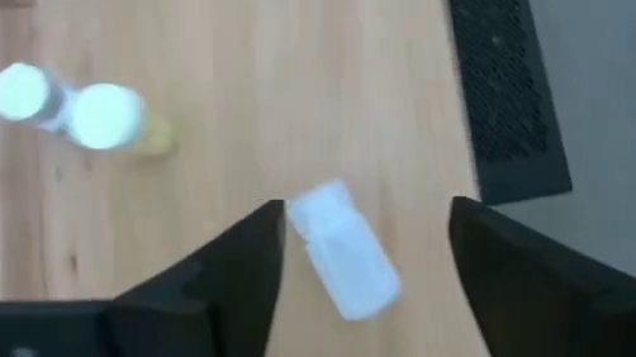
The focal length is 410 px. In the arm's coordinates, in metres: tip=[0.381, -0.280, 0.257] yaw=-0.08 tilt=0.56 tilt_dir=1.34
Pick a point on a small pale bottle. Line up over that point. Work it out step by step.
Small pale bottle: at (114, 124)
Going straight down, the gripper lands at: (334, 223)
Error right in the image: about -0.091 m
Error up in the image: about 0.038 m
Image right, in the arm's axes = (cos(yaw), sin(yaw)) = (cos(-0.08), sin(-0.08)) = (0.997, -0.080)
Image up, in the arm's axes = (-sin(yaw), cos(yaw)) = (0.080, 0.997)
Move = error right * image right + error up * image up = -0.091 * (0.997, -0.080) + 0.038 * (0.080, 0.997) = (-0.088, 0.045) m
Target = tip + move = (0.381, -0.280) + (-0.088, 0.045) = (0.293, -0.235) m
Distance to move = sqrt((-0.088)^2 + 0.045^2) = 0.099 m
Already lined up (within 0.02 m)? 0.099 >= 0.02, so no
